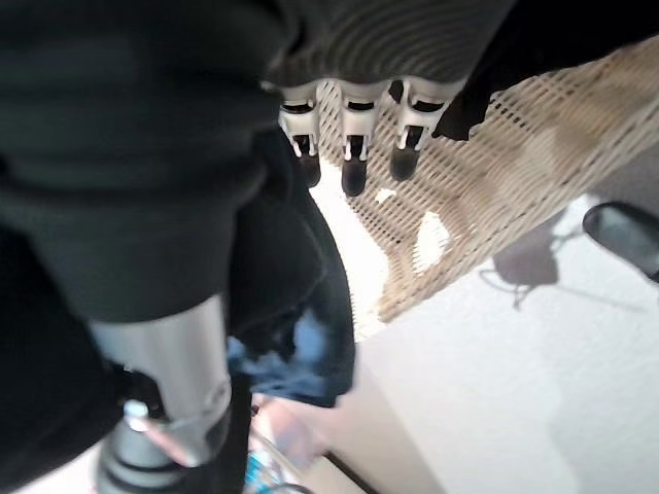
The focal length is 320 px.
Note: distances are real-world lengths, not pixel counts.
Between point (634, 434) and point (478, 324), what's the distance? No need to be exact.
0.37 m

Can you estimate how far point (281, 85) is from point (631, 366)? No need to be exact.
0.79 m

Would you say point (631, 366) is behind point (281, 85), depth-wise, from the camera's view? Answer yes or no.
yes

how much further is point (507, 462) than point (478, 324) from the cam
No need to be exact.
0.15 m

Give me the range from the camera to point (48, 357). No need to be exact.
0.09 m

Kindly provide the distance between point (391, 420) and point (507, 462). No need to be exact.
0.31 m

